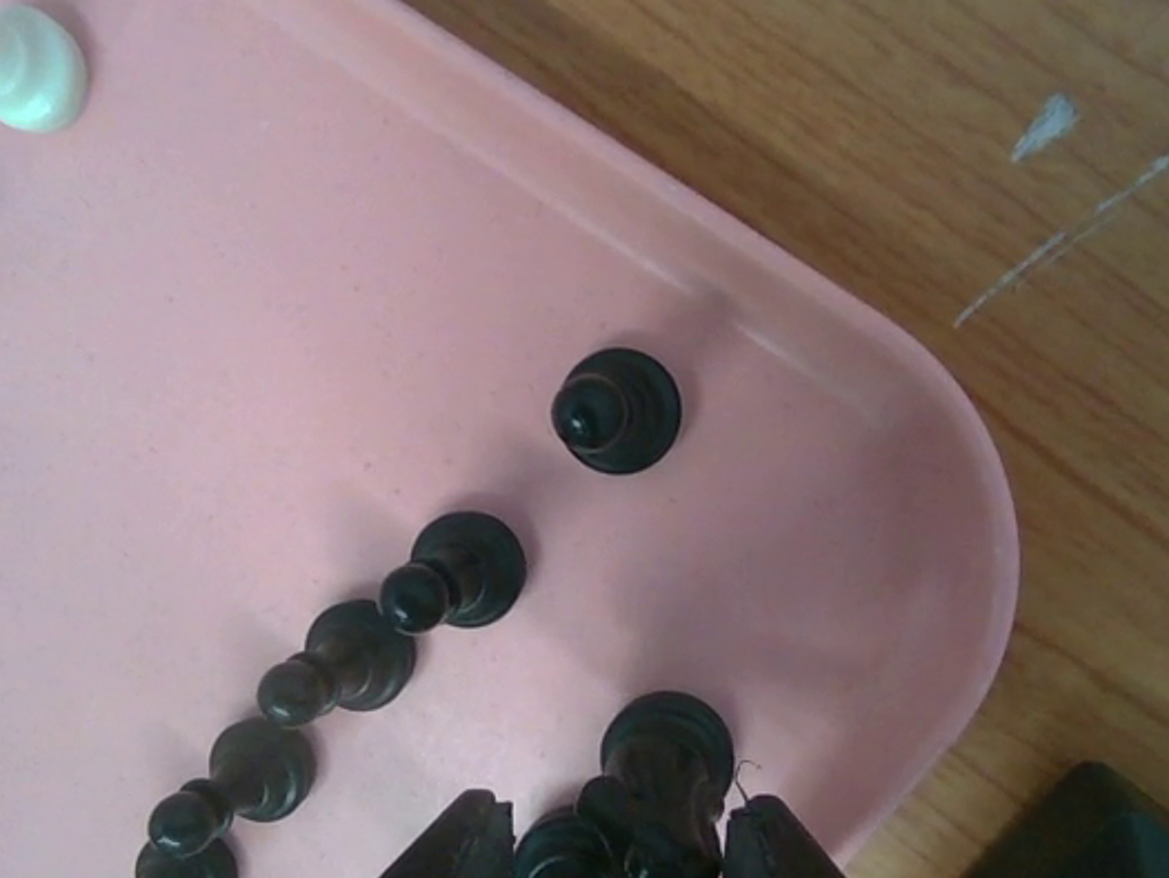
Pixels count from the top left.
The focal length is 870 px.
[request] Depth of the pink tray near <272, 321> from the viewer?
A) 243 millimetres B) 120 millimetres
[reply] B) 120 millimetres
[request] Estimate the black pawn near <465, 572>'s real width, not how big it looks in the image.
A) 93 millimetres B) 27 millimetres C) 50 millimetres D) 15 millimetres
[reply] D) 15 millimetres
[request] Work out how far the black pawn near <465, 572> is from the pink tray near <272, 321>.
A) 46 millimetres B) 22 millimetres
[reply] A) 46 millimetres
